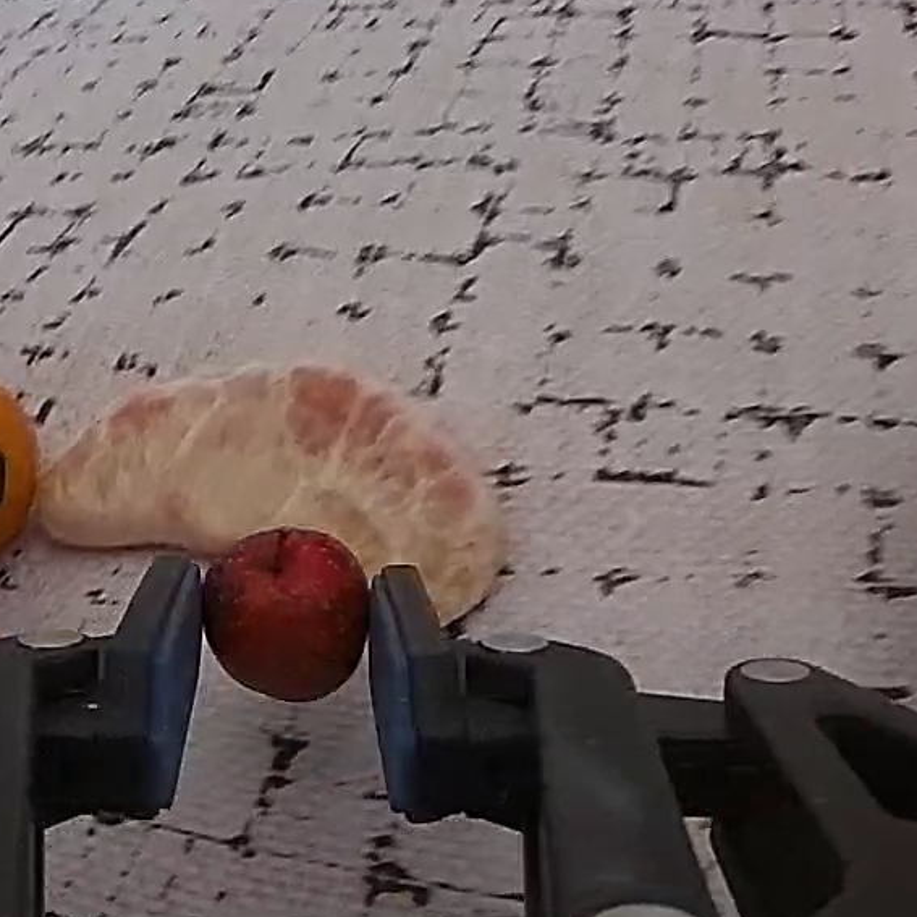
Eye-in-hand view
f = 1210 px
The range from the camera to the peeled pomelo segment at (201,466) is 0.21 metres.
